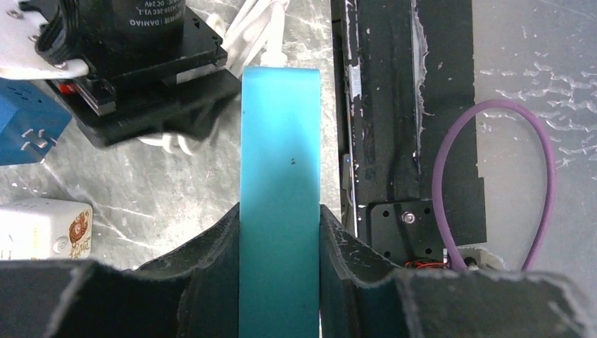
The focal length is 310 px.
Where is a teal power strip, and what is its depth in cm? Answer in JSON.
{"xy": [280, 156], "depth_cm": 11.6}
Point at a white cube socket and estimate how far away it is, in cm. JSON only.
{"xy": [44, 224], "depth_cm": 24.5}
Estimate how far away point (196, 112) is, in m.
0.216
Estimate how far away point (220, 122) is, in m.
0.293
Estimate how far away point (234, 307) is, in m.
0.102
